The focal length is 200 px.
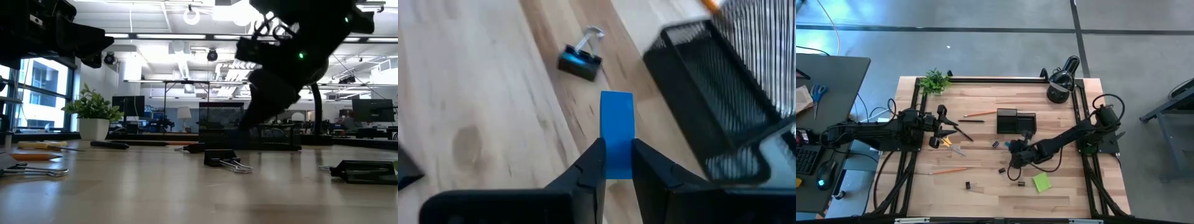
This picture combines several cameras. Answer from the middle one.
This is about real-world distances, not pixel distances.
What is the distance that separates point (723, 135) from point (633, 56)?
99mm

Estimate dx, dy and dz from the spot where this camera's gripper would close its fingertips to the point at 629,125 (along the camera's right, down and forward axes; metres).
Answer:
(0.005, -0.011, 0.000)

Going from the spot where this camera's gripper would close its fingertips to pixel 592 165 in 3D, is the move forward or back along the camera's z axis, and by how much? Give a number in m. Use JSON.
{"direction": "back", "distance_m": 0.036}

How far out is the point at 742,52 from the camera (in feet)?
0.67

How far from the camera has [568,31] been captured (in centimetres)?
17.9

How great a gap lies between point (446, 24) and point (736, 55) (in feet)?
0.81

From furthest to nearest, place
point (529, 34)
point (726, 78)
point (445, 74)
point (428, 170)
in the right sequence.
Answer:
point (726, 78), point (529, 34), point (445, 74), point (428, 170)

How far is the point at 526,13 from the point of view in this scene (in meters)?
0.18

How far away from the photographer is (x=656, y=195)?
0.07 metres

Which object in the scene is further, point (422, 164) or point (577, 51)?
point (577, 51)

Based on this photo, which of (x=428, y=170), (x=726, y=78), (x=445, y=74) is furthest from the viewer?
(x=726, y=78)

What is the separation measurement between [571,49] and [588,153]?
103 millimetres

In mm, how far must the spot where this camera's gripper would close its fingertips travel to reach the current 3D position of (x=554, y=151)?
53

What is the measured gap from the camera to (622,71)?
17.6 cm

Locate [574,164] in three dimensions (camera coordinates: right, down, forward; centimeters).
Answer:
(-1.0, 2.0, 7.6)

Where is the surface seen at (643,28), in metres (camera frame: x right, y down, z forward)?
(0.043, -0.083, 0.201)

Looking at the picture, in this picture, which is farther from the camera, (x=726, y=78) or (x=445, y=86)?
(x=726, y=78)

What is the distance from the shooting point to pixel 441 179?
11.8 centimetres

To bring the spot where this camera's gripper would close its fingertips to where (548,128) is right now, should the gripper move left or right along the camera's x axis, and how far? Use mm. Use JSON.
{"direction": "left", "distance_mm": 48}

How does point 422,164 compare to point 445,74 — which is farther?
point 445,74

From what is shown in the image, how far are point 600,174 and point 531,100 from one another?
3.80 inches

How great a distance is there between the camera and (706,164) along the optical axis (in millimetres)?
156

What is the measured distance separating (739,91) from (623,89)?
0.365 ft

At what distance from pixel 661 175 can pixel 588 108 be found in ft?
0.32

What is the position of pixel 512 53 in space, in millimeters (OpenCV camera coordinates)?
(-70, -46, 159)

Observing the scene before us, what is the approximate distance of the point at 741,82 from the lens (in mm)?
186

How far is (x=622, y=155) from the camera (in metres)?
0.10
